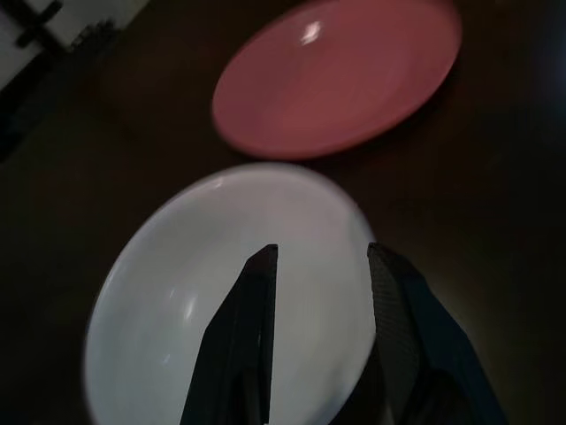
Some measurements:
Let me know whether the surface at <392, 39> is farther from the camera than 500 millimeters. No
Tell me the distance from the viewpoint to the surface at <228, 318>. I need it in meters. It's roughly 0.073 meters from the lens.
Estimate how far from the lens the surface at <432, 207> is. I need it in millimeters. 197 millimeters or so.
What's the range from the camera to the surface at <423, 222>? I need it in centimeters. 19.5 centimeters.
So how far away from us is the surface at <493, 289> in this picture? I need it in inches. 6.4 inches from the camera.
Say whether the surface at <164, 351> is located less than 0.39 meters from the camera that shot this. Yes
